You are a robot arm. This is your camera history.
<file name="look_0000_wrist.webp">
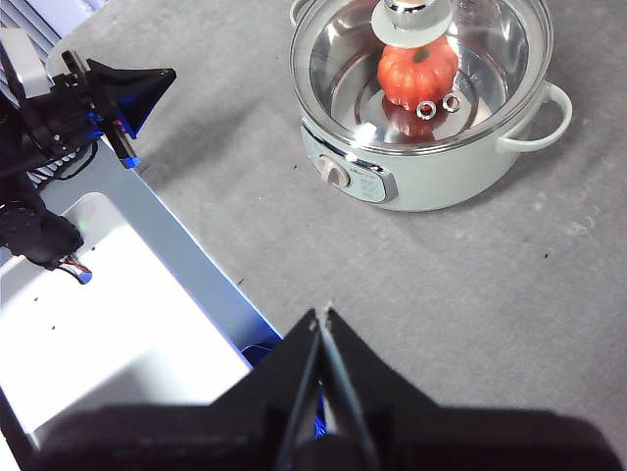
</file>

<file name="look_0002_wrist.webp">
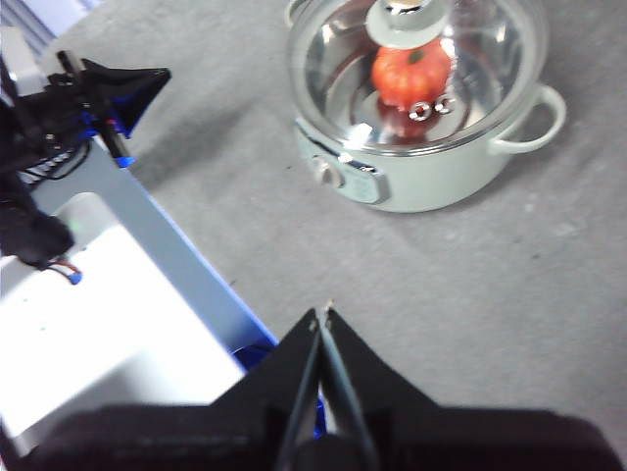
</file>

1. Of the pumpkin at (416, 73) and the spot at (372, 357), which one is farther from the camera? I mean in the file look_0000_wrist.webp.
the pumpkin at (416, 73)
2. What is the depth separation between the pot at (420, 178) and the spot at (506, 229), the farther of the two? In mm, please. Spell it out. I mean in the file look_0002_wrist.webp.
sixty-six millimetres
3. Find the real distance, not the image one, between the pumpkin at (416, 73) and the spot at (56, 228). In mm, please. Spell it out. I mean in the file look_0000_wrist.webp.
four hundred fifty millimetres
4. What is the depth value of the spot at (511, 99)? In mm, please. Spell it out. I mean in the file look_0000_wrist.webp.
three hundred eighty-two millimetres
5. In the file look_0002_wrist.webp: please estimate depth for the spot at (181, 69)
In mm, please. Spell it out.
six hundred fifty-eight millimetres
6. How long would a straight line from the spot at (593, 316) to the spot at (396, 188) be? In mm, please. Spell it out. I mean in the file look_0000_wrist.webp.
two hundred twenty-three millimetres
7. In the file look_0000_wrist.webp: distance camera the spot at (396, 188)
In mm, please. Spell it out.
four hundred thirty millimetres
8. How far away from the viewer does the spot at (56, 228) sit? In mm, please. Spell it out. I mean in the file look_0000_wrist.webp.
five hundred thirty-two millimetres
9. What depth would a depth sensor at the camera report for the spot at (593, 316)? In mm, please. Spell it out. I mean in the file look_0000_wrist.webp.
four hundred twenty-four millimetres
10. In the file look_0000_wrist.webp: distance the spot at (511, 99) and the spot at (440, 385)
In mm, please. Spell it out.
two hundred seventy-one millimetres
